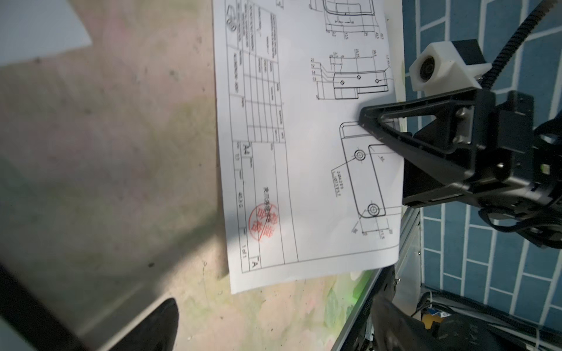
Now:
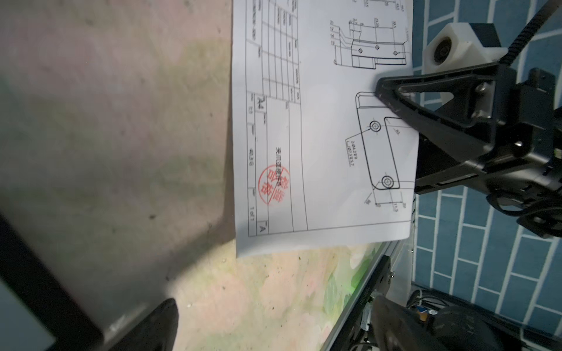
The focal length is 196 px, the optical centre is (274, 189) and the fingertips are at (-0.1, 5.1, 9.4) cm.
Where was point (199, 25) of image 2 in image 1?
[184, 89]
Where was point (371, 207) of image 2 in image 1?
[358, 236]
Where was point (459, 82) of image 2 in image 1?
[439, 107]
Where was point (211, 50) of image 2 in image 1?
[197, 108]
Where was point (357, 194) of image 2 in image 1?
[345, 224]
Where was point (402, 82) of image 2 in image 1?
[384, 110]
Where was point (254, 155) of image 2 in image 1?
[243, 198]
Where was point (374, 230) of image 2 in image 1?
[362, 259]
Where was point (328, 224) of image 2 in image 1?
[318, 255]
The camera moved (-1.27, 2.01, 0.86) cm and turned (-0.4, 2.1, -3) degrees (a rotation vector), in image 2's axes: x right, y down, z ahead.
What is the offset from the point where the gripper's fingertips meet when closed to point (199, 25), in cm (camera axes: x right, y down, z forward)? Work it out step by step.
Same point in image 1: (184, 89)
Lens distortion: small
With the camera's turn undone = (184, 89) rotated by (0.4, -2.1, 3) degrees = (180, 81)
Parallax in y = 81 - 25 = 56 px
Pixels from centre = 81 - 189 = -108 px
Depth = (focal length * move down - pixels from centre * move ahead) / parallax = (196 * 2.01 - (-108) * 0.86) / 56 = (393.96 - (-92.88)) / 56 = 486.84 / 56 = 8.7 cm
Right of the camera: about -3.3 cm
Down from the camera: about -6.8 cm
Offset = (right, down, depth) - fingertips = (-3.3, -6.8, 8.7) - (-0.1, 5.1, 9.4) = (-3.2, -11.9, -0.7) cm
Between the fingers? no
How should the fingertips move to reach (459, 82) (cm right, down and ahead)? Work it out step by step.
Same point in image 1: (439, 107)
Lens distortion: small
With the camera's turn undone = (439, 107) rotated by (0.4, -2.1, 3) degrees = (431, 116)
Parallax in y = 116 - 82 = 34 px
Pixels from centre = 116 - 189 = -73 px
Depth = (focal length * move down - pixels from centre * move ahead) / parallax = (196 * 2.01 - (-73) * 0.86) / 34 = (393.96 - (-62.78)) / 34 = 456.74 / 34 = 13.4 cm
Right of the camera: about 12.7 cm
Down from the camera: about -6.9 cm
Offset = (right, down, depth) - fingertips = (12.7, -6.9, 13.4) - (-0.1, 5.1, 9.4) = (12.8, -12.0, 4.0) cm
Between the fingers? no
